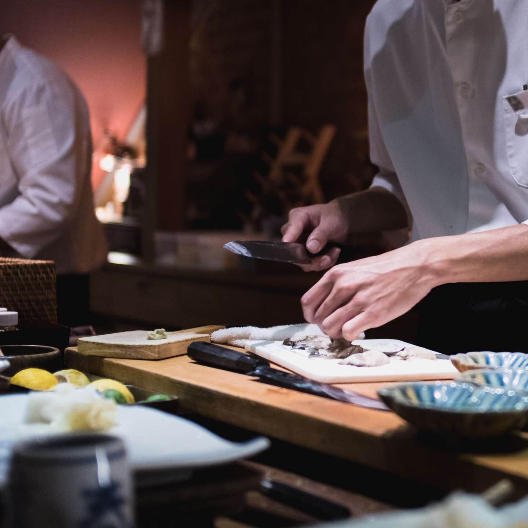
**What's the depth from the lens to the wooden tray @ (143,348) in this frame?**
approx. 6.2 ft

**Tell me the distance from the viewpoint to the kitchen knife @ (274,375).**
approx. 5.5 ft

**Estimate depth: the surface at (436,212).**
approx. 7.2 ft

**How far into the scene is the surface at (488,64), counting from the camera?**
approx. 6.9 ft

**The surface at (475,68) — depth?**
approx. 6.9 ft

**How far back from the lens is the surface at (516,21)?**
approx. 6.7 ft

